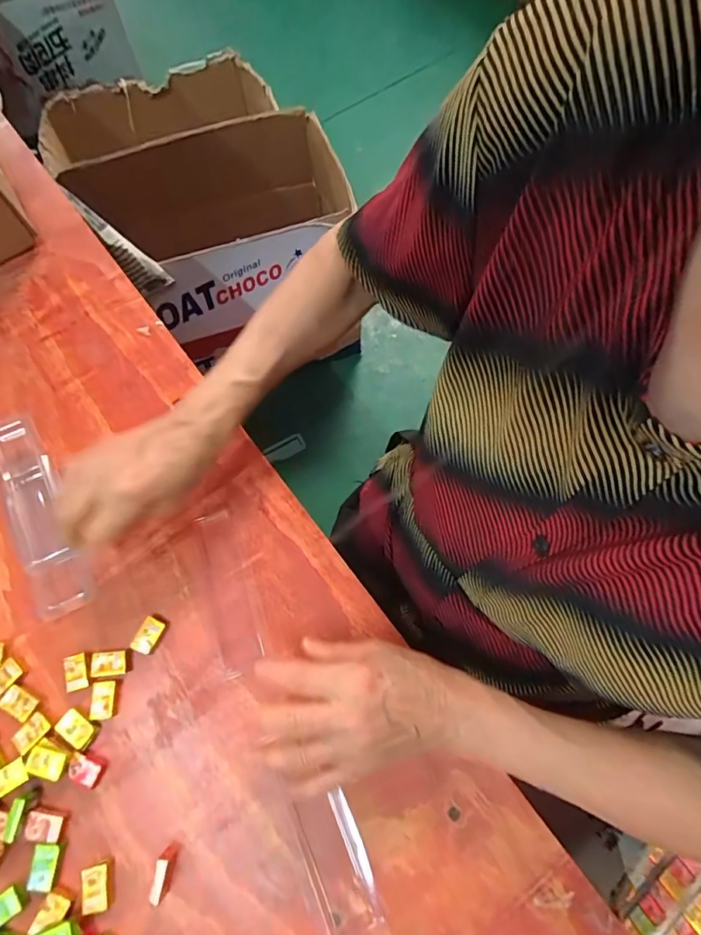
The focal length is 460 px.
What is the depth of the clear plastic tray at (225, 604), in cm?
37.4
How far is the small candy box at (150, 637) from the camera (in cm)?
36.1
